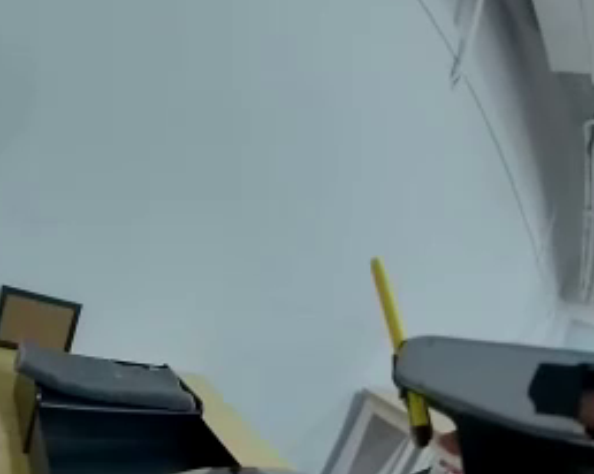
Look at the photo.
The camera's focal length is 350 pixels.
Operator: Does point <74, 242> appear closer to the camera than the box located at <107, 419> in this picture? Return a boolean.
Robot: False
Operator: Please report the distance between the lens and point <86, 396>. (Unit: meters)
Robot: 0.335 m.
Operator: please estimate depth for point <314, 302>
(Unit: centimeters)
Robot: 101.0 cm.
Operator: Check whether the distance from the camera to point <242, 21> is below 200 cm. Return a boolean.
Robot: True
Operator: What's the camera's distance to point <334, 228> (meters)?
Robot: 1.024 m.
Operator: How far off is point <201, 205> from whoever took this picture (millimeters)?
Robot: 720 mm.
